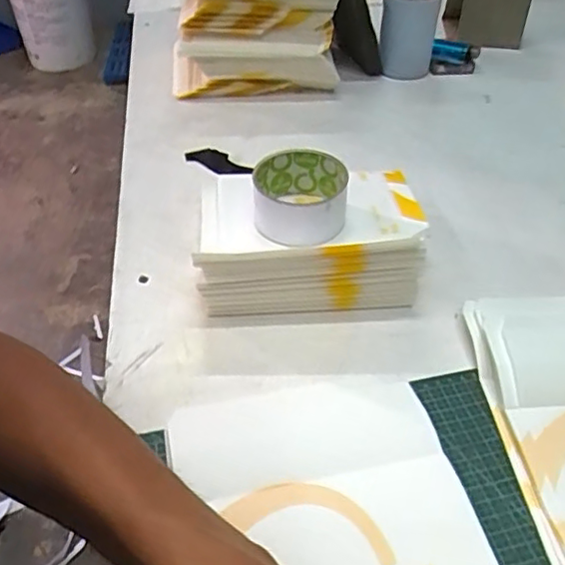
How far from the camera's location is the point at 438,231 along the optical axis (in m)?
0.622

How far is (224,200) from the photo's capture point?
583 mm

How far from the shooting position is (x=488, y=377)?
17.73 inches

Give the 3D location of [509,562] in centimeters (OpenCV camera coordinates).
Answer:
(13.3, 16.4, 35.2)

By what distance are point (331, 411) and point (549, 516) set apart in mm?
149

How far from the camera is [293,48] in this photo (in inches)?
31.26

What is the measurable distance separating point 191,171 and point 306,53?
0.852 ft

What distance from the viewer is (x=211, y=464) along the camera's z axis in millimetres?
385

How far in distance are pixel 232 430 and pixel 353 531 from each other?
103 millimetres

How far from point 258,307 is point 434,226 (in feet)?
0.775

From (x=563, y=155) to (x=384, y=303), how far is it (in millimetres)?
366

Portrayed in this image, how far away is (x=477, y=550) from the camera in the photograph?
1.152ft

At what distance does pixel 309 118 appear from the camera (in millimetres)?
820

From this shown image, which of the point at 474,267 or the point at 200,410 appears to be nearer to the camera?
the point at 200,410

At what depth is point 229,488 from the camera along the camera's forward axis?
1.222ft

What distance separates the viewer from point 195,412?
418 millimetres

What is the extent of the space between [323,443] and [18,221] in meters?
1.764

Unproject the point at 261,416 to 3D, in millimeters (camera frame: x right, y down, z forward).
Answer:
(-15, 93, 415)

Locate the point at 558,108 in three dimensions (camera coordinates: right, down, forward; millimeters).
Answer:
(378, -239, 816)

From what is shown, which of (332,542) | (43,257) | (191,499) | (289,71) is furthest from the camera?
(43,257)

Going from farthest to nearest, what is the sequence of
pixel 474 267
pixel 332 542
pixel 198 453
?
pixel 474 267, pixel 198 453, pixel 332 542

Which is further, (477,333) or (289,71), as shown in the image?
(289,71)

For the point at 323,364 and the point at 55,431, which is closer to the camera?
the point at 55,431
